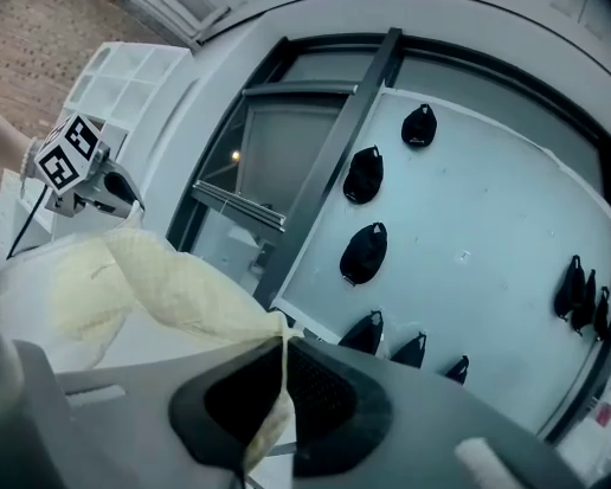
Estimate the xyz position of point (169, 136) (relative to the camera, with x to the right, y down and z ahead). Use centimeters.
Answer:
(-80.3, -66.9, 82.5)

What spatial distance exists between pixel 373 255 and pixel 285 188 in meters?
0.656

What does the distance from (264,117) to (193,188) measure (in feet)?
2.286

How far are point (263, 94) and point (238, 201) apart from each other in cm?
76.3

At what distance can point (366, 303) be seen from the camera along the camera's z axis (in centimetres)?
66.8

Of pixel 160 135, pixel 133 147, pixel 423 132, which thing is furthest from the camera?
pixel 160 135

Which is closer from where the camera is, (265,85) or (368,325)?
(368,325)

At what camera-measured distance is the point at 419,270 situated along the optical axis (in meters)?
0.617

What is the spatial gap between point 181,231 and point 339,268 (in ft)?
3.686

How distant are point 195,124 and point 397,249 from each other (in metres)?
1.320

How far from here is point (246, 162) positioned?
119.9 centimetres

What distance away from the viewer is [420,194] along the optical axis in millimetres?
652

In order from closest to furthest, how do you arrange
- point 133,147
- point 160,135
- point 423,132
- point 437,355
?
point 437,355 < point 423,132 < point 133,147 < point 160,135

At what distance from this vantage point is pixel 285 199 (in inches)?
40.74

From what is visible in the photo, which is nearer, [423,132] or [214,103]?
[423,132]

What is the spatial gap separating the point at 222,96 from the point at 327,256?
1245 mm

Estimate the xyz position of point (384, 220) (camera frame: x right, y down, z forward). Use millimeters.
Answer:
(313, -95, 693)

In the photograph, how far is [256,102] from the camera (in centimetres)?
104.7

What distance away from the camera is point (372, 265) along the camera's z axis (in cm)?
61.7

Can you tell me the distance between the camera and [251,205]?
835 mm

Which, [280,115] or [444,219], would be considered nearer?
[444,219]

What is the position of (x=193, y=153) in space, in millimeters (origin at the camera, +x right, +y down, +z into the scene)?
(-725, -614, 988)

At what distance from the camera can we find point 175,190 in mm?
994
